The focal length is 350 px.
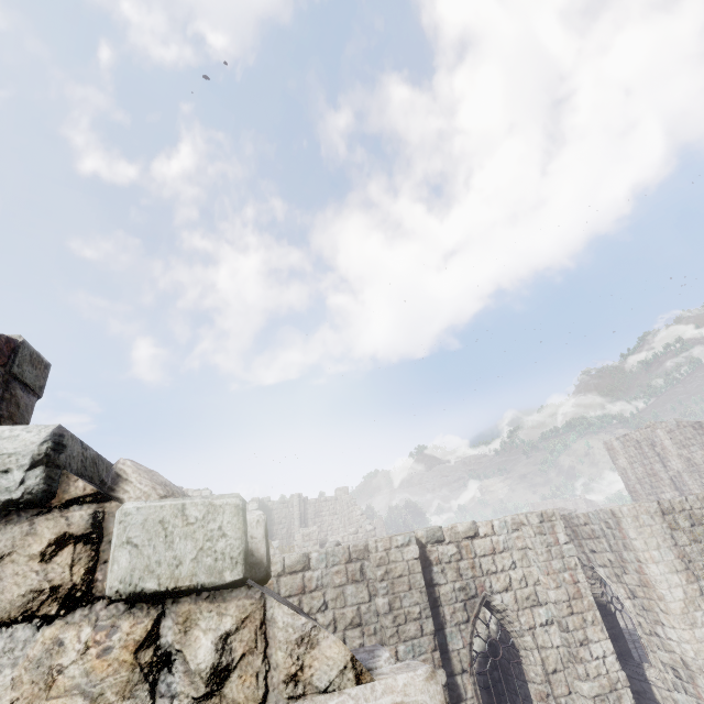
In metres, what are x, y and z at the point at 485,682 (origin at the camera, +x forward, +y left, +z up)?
(12.55, -4.77, -11.79)

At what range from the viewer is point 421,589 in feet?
30.7

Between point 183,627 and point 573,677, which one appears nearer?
point 183,627

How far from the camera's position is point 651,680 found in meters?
11.6

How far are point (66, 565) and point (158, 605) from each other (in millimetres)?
410

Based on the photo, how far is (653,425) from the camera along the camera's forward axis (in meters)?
30.9

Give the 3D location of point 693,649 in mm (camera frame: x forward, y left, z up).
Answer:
(9930, -9635, -8394)

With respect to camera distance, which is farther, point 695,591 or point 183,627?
point 695,591

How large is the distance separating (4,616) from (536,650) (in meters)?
12.4

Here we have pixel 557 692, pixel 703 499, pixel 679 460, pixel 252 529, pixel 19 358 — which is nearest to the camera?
pixel 252 529

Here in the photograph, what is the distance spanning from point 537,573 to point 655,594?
3958mm

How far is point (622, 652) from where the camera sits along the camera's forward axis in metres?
12.9

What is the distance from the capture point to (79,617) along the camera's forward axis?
4.49 feet

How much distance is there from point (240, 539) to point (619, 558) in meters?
15.5

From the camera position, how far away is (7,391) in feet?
7.73

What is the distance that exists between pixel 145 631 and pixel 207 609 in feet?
0.75

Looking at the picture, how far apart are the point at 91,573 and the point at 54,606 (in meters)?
0.14

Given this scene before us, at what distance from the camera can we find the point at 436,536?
10422mm

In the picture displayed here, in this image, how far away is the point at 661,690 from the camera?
11.3 metres

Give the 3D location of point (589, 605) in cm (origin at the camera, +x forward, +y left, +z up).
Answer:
(1000, -673, -720)

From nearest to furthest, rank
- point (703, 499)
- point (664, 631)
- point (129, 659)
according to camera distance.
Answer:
point (129, 659)
point (664, 631)
point (703, 499)

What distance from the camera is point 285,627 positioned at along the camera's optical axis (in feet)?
4.88

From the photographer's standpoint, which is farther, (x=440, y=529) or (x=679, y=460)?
(x=679, y=460)
